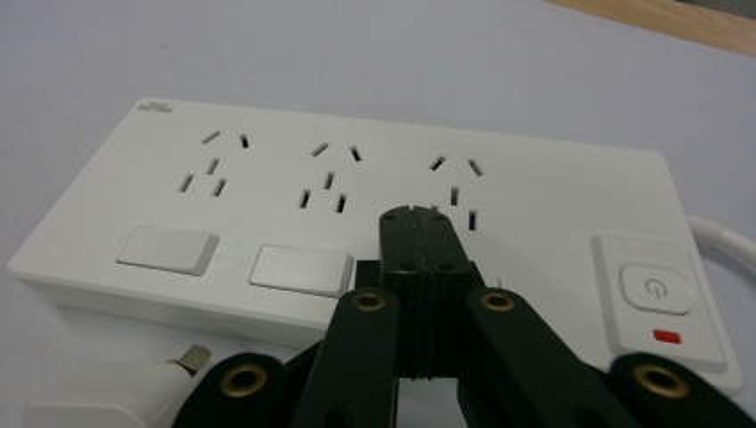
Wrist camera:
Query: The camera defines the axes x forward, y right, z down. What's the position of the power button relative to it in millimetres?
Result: 110, 80, 21
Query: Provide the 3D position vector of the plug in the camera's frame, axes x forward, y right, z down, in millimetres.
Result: 85, -58, 40
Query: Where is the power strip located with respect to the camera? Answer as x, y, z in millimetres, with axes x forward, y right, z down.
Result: 122, -54, 6
